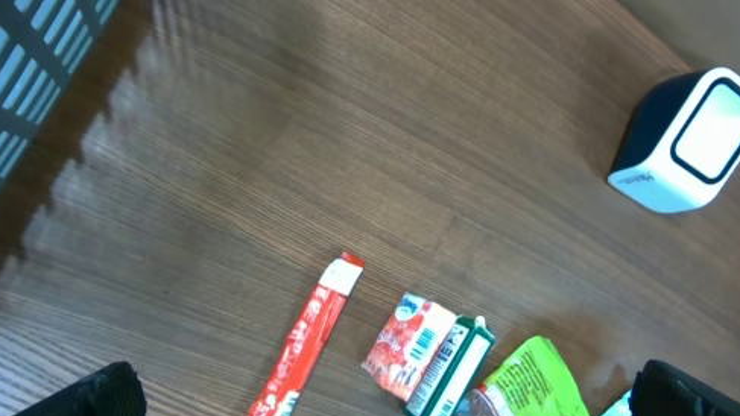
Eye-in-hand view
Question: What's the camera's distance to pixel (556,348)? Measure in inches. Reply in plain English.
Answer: Pixel (556,348) is at a depth of 18.3 inches.

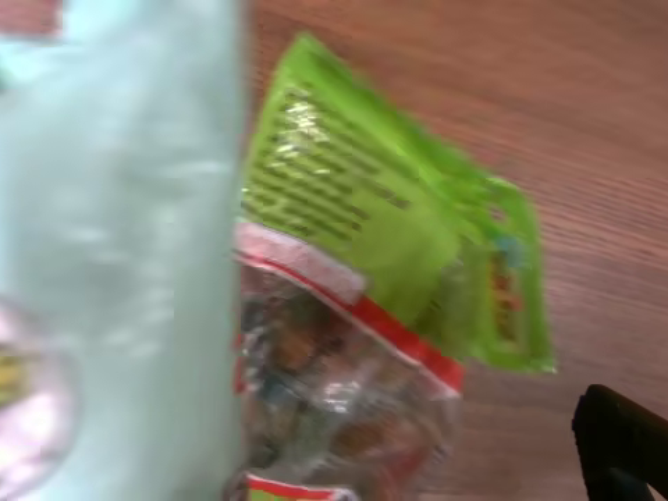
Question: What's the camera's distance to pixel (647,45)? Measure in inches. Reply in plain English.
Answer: Pixel (647,45) is at a depth of 8.1 inches.

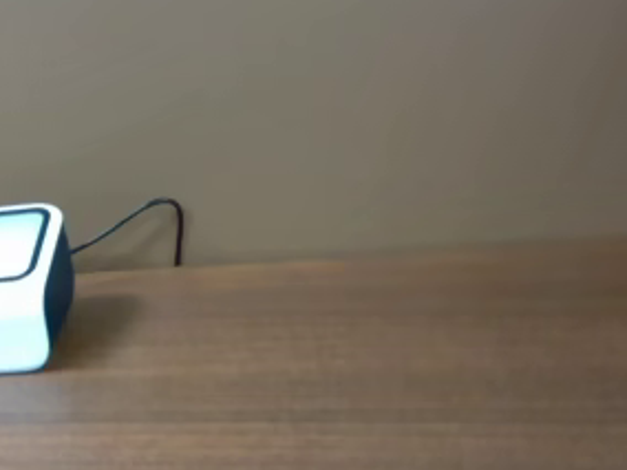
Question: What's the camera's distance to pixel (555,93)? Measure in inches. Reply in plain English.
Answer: Pixel (555,93) is at a depth of 23.0 inches.

